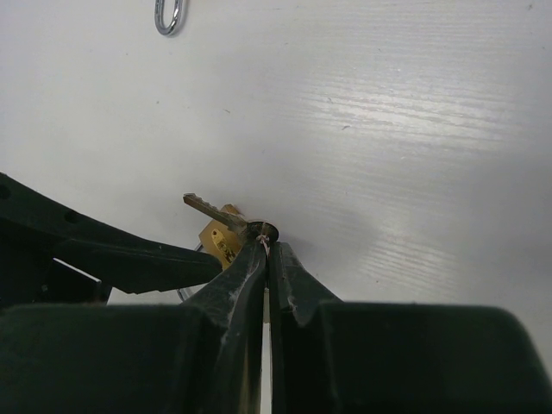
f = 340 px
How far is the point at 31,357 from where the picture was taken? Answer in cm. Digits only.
3.0
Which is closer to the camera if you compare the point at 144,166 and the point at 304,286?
point at 304,286
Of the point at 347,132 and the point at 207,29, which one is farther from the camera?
point at 207,29
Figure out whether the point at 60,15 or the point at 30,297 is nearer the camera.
point at 30,297
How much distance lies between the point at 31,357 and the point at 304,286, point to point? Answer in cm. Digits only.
6.7
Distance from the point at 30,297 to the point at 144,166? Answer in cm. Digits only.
21.0
